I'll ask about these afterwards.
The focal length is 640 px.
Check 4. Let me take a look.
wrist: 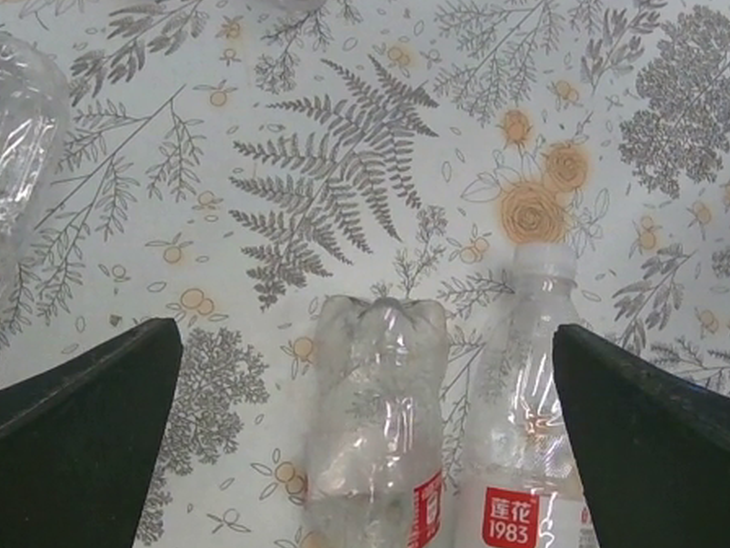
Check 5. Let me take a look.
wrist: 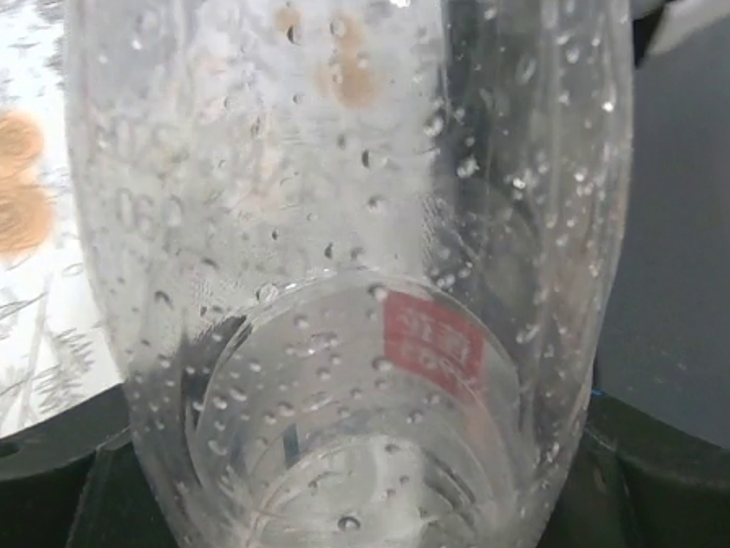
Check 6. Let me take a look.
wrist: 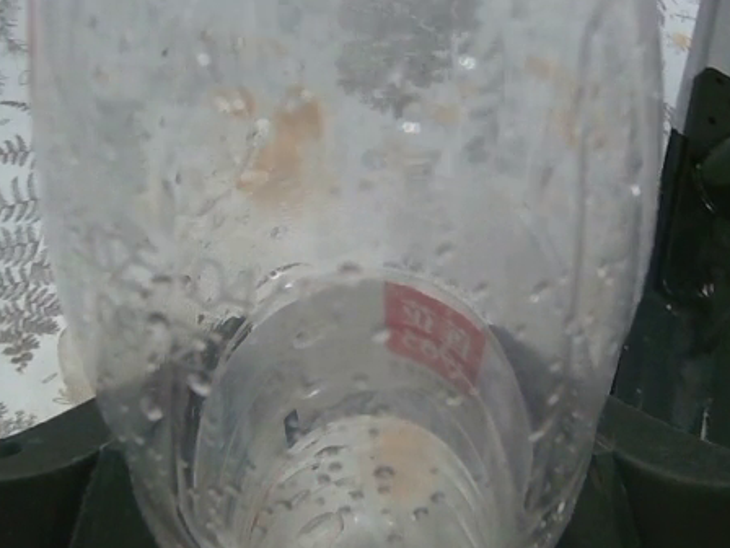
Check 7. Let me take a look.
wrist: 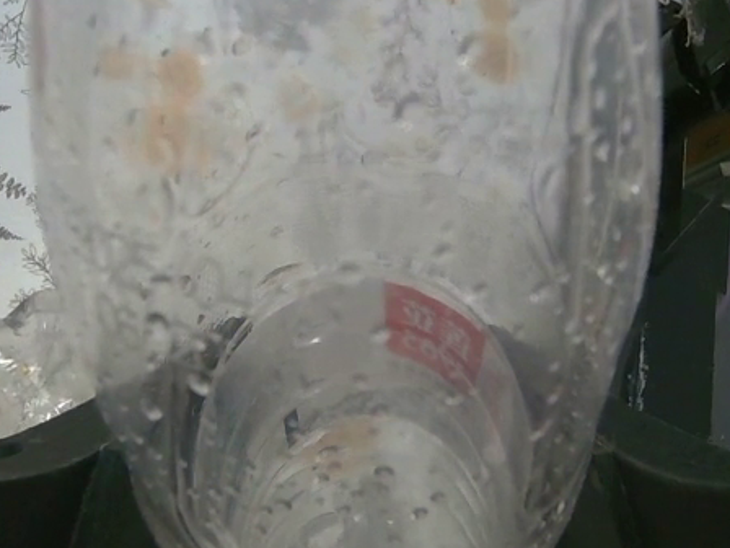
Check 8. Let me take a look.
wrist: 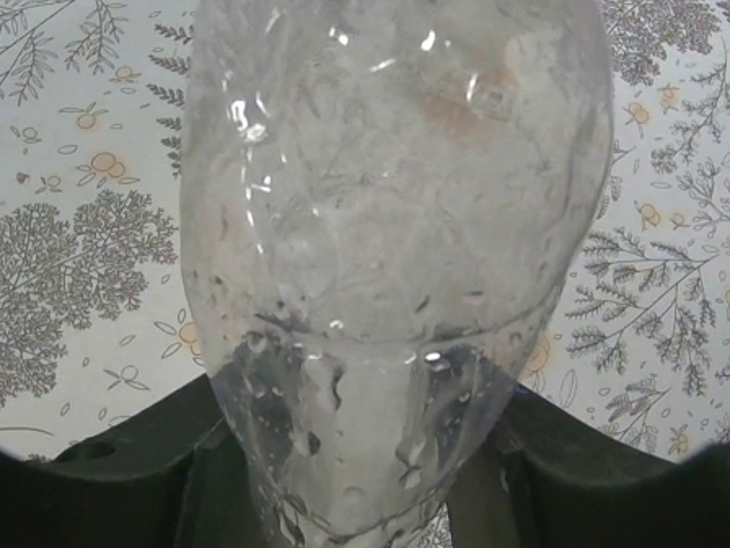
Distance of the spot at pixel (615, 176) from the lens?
Roughly 14.8 in.
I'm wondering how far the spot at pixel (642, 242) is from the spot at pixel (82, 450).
Approximately 13.8 in.
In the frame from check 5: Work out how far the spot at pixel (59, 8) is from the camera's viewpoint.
I'd say 14.2 in.
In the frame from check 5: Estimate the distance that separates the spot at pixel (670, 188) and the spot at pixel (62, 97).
That's roughly 17.1 in.
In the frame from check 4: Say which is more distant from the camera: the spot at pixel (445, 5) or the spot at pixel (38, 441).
The spot at pixel (445, 5) is the more distant one.
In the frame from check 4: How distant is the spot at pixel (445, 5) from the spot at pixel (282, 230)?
Close to 6.9 in.
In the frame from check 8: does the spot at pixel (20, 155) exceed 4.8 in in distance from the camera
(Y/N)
Y
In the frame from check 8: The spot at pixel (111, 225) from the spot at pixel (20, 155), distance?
Around 2.2 in, point to point.
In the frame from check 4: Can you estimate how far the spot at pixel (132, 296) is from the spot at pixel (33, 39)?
Looks like 5.6 in.
